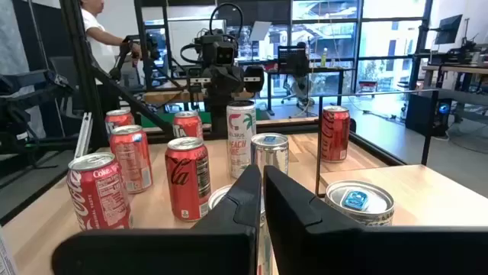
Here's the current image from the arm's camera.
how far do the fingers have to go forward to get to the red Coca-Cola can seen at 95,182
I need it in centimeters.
about 16.6cm
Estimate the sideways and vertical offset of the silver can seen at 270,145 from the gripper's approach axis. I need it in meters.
0.024m to the right and 0.067m down
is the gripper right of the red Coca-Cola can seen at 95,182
yes
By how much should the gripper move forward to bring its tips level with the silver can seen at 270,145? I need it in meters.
about 0.200m
